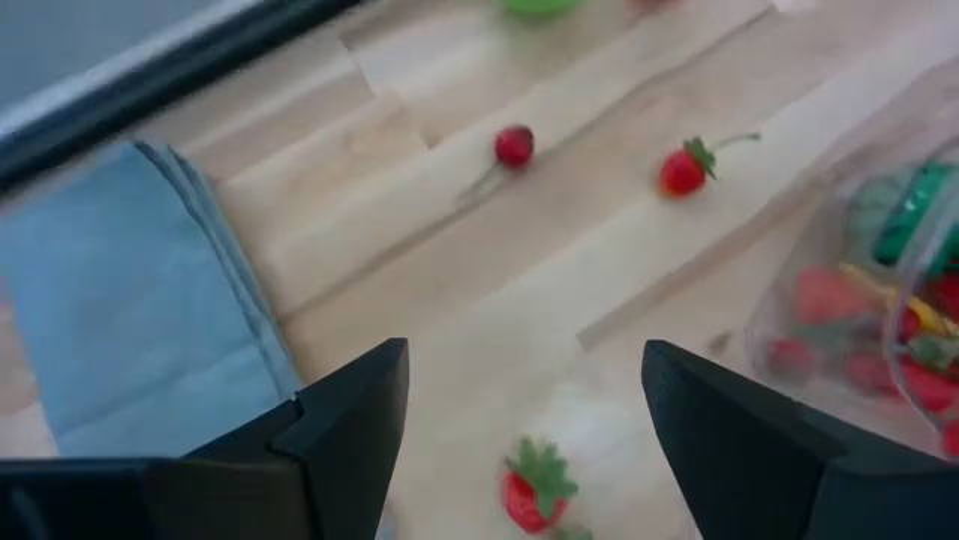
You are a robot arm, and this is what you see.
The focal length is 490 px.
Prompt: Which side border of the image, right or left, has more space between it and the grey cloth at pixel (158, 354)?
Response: Right

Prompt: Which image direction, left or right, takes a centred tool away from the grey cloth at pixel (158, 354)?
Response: Right

